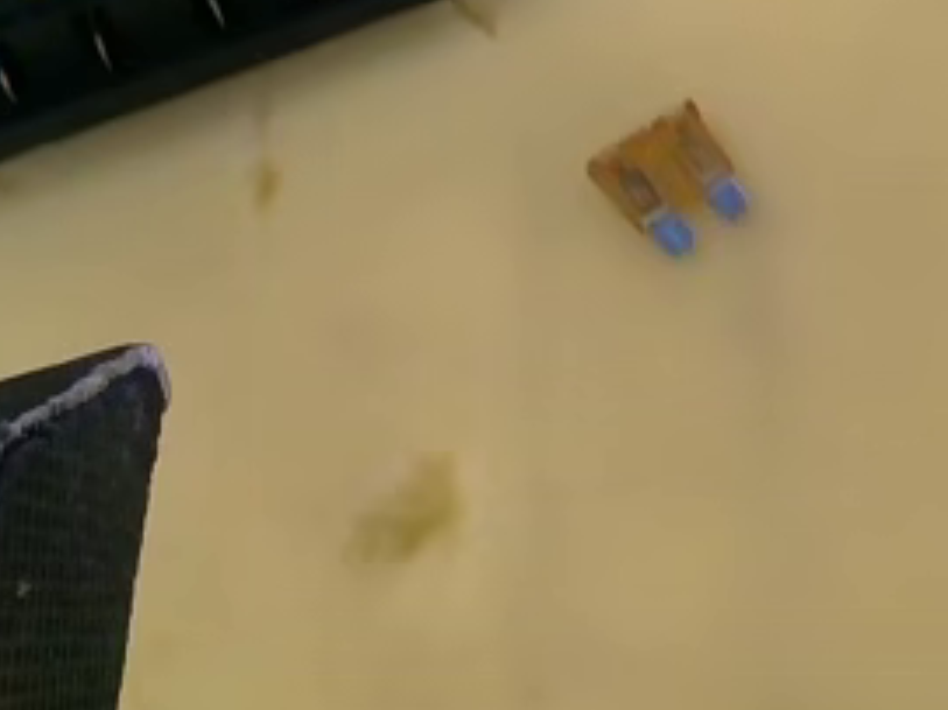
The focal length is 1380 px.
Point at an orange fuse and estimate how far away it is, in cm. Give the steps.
Pixel: (666, 176)
Edge pixels: (624, 216), (726, 148)
Apparent size = sqrt((726 - 624)**2 + (216 - 148)**2) = 123 px
True size ~ 1.8 cm
Distance from the camera = focal length * true size / apparent size = 1380 * 1.8 / 123 = 20.2 cm
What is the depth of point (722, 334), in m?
0.19
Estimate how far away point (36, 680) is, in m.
0.07
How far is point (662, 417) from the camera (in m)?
0.18
